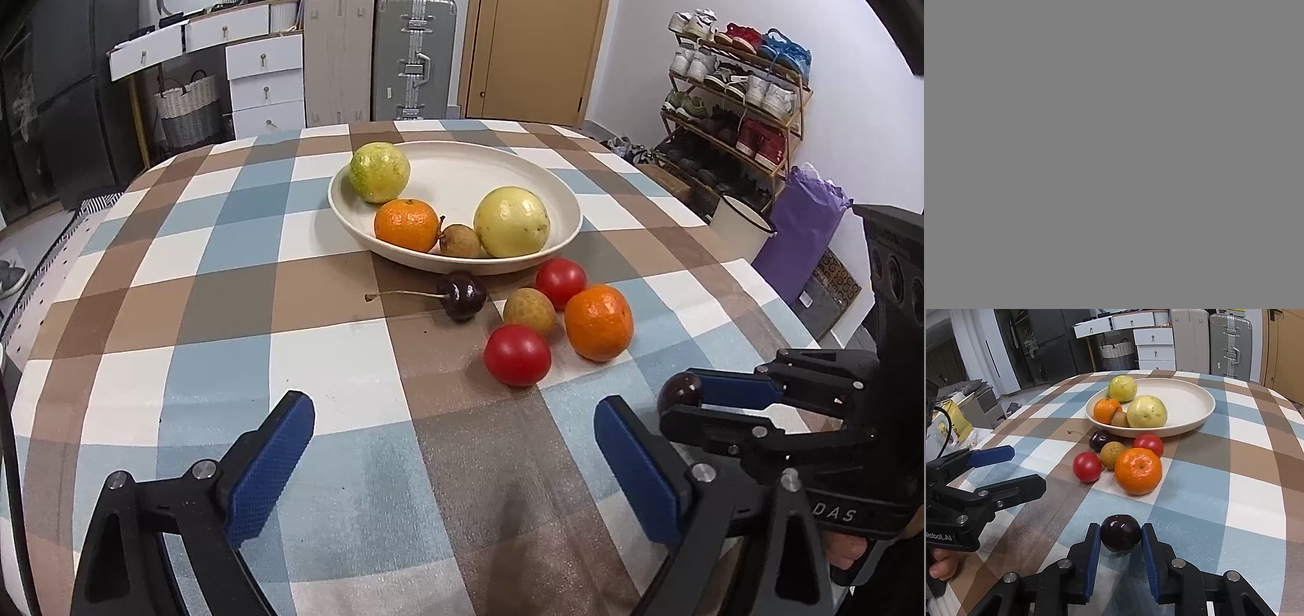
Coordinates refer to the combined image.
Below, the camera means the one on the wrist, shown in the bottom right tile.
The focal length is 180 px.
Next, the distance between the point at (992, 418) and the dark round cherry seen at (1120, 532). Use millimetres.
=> 2290 mm
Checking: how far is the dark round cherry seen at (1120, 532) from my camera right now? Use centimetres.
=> 11.7 cm
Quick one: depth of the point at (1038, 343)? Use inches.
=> 94.3 in
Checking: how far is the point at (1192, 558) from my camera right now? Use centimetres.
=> 13.7 cm
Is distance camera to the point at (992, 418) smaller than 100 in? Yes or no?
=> yes
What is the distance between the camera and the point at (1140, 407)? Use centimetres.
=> 24.1 cm
